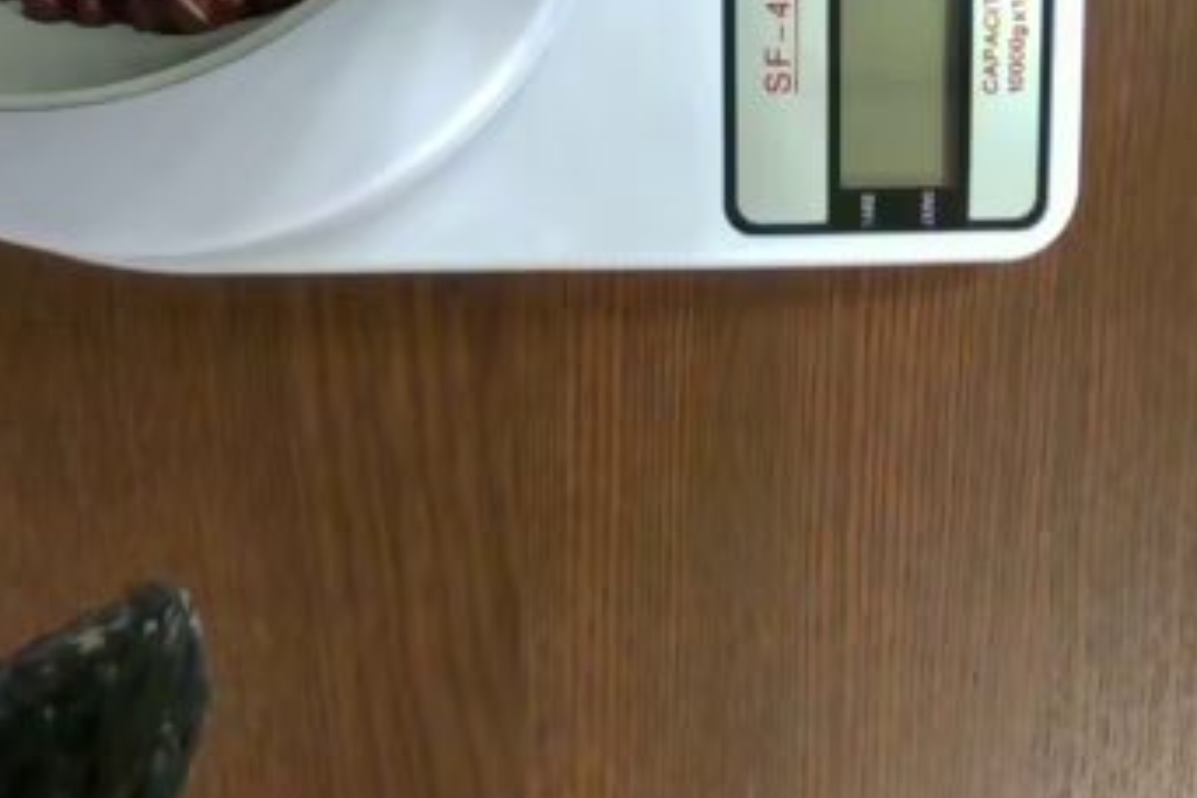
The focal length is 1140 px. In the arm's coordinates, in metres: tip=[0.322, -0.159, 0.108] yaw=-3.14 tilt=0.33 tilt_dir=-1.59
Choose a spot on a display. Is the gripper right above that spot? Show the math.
Display: at (901, 148)
Spot straight below the gripper: (741, 372)
Error right in the image ≈ 0.027 m
Error up in the image ≈ 0.042 m
Image right, in the arm's axes = (cos(yaw), sin(yaw)) = (cos(-3.14), sin(-3.14)) = (-1.000, -0.002)
Image up, in the arm's axes = (-sin(yaw), cos(yaw)) = (0.002, -1.000)
Move = error right × image right + error up × image up = 0.027 × (-1.000, -0.002) + 0.042 × (0.002, -1.000) = (-0.027, -0.042) m
New position = tip + move = (0.322, -0.159) + (-0.027, -0.042) = (0.295, -0.201) m
Length of the move = √((-0.027)² + (-0.042)²) = 0.050 m
Lined up (within 0.02 m)? 0.050 ≥ 0.02, so no
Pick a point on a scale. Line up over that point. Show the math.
Scale: at (691, 50)
Spot straight below the gripper: (741, 372)
Error right in the image ≈ -0.008 m
Error up in the image ≈ 0.057 m
Image right, in the arm's axes = (cos(yaw), sin(yaw)) = (cos(-3.14), sin(-3.14)) = (-1.000, -0.002)
Image up, in the arm's axes = (-sin(yaw), cos(yaw)) = (0.002, -1.000)
Move = error right × image right + error up × image up = -0.008 × (-1.000, -0.002) + 0.057 × (0.002, -1.000) = (0.008, -0.057) m
New position = tip + move = (0.322, -0.159) + (0.008, -0.057) = (0.330, -0.216) m
Length of the move = √(0.008² + (-0.057)²) = 0.058 m
Lined up before moving (within 0.02 m)? 0.058 ≥ 0.02, so no
